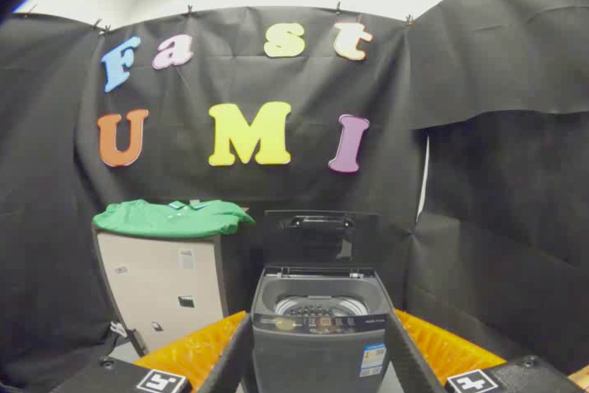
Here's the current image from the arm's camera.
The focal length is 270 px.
- Quick question, how long is the washing machine lid?
a. 56.1 inches
b. 13.6 inches
c. 21.8 inches
d. 35.0 inches
- b
- which one is more distant the green garment or the washing machine lid
a. the washing machine lid
b. the green garment
- a
